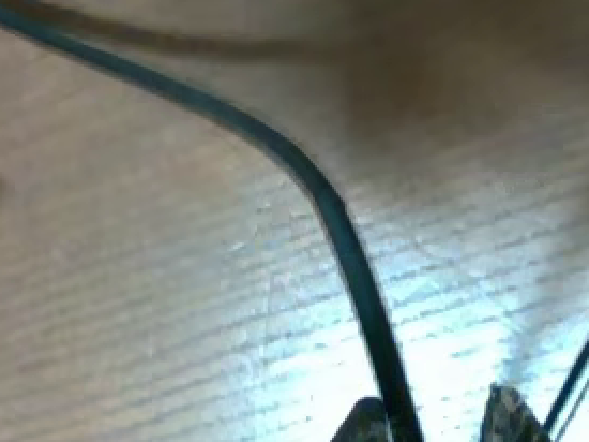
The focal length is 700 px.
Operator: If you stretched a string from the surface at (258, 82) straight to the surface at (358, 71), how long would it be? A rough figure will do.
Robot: 2 centimeters
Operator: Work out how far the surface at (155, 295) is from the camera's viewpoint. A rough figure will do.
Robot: 17 centimeters
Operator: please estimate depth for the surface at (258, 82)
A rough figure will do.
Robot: 16 centimeters
